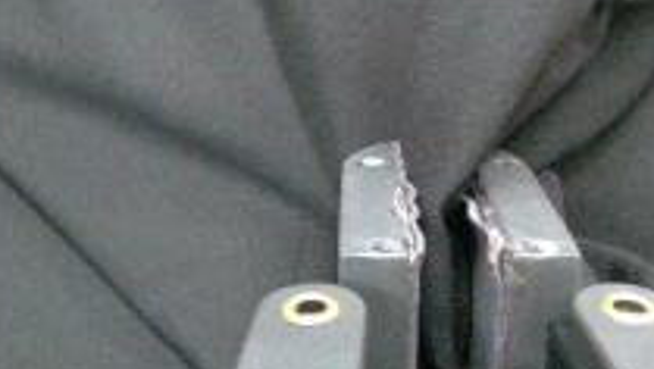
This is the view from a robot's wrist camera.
<question>Which one is less deep in the scene, pixel (389, 232) or pixel (161, 308)?</question>
<answer>pixel (389, 232)</answer>
<question>How far would I have to move to get from pixel (530, 42) to pixel (527, 161) in a straight line?</question>
<answer>approx. 2.4 centimeters</answer>
<question>distance from pixel (530, 145) to pixel (533, 32)?</question>
<answer>approx. 2.4 centimeters</answer>
<question>Find the distance between pixel (527, 161) and the camera.</question>
<answer>approx. 10.9 centimeters</answer>
